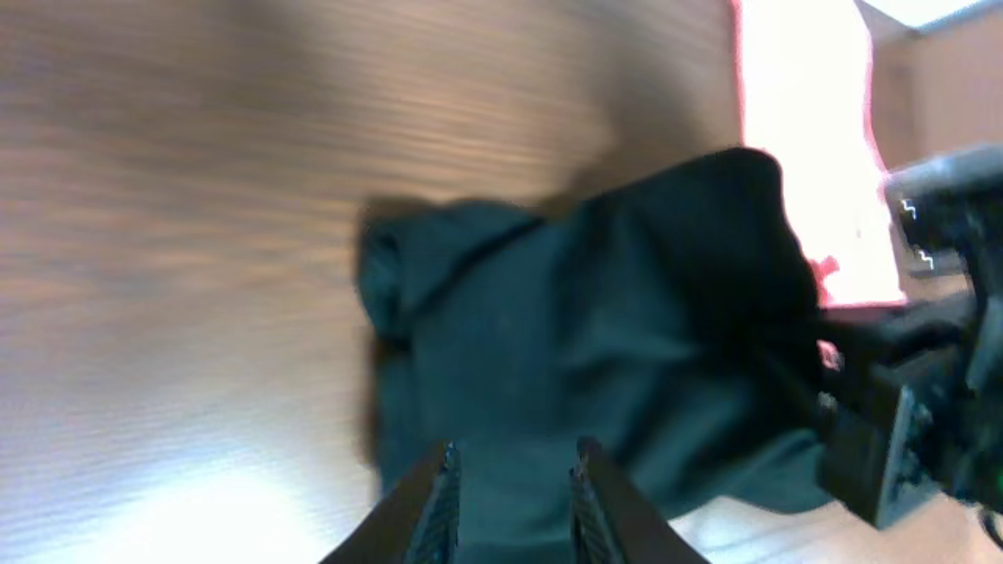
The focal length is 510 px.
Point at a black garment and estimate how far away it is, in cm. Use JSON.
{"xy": [575, 326], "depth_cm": 30.9}
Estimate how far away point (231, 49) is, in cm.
24.8
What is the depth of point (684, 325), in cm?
30.1
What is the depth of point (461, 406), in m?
0.282
